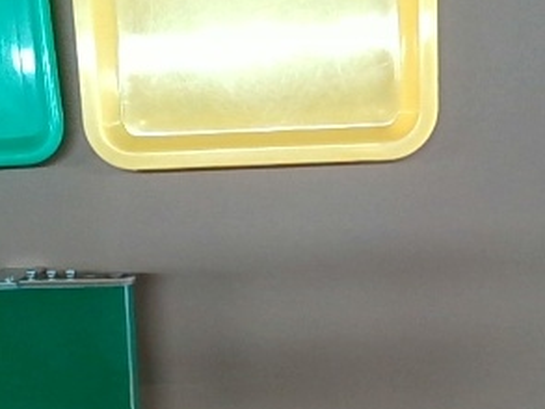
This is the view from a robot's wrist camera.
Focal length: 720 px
### What's the camera's distance to the point at (402, 382), in cm? Tell me briefly.
I'd estimate 58.7cm.

### What's the camera depth reading for the point at (309, 201), in cm? Tell me briefly.
Maybe 57.4cm.

### I need the actual distance from the point at (402, 382) to the point at (6, 344), not the on-screen one. [cm] Tell me briefly.
Estimated: 31.3cm.

